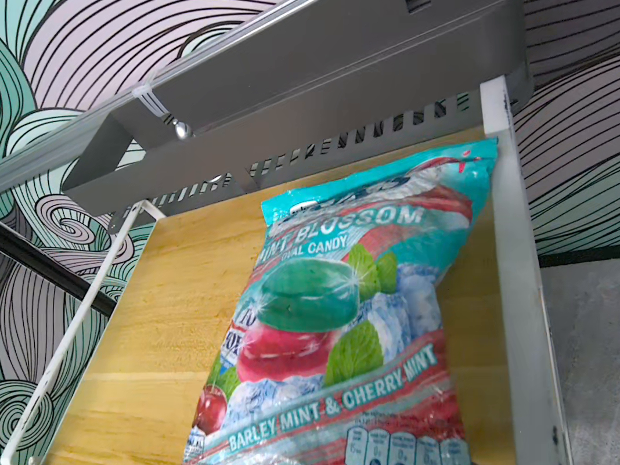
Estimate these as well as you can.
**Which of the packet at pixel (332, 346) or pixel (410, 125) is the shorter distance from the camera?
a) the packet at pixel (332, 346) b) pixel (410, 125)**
a

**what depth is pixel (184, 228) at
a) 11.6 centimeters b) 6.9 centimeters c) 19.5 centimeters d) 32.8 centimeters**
d

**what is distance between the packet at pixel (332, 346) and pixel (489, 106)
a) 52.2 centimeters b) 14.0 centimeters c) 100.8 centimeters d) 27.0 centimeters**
b

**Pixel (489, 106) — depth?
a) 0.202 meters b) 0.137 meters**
a

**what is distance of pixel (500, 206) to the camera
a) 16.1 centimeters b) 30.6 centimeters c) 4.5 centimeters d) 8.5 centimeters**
a

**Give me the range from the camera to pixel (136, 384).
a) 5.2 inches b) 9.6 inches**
b

